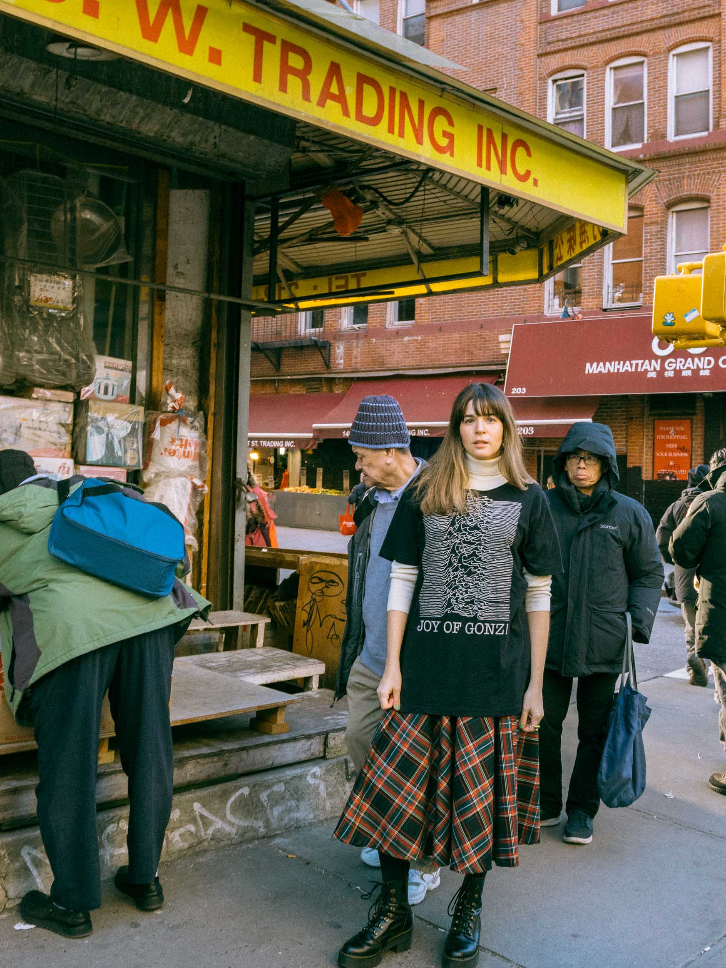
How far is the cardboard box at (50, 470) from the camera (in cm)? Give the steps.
Opposite edges: (35, 467), (74, 469)
True span ≈ 21.6 cm
Span in pixels = √((74 − 35)² + (469 − 467)²) = 39 px
Focal length ≈ 950 px
Distance = focal length × true span ÷ span in pixels = 950 × 21.6 ÷ 39 = 526.2 cm
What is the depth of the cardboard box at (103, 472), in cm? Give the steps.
Opposite edges: (75, 470), (126, 475)
True span ≈ 29.9 cm
Span in pixels = √((126 − 75)² + (475 − 470)²) = 51 px
Distance = focal length × true span ÷ span in pixels = 950 × 29.9 ÷ 51 = 557.0 cm
